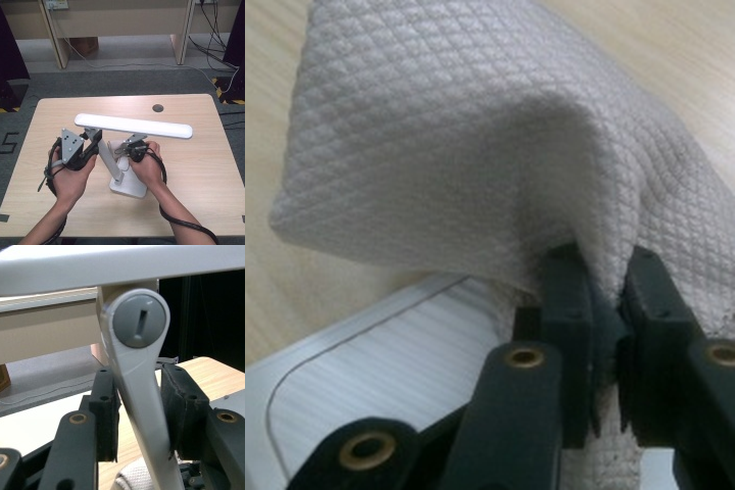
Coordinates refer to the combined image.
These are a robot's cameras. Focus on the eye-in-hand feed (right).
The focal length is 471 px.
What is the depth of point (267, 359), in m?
0.13
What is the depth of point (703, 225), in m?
0.11
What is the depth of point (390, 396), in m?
0.13
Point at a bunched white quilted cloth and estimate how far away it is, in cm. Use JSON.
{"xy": [465, 154], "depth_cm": 8.5}
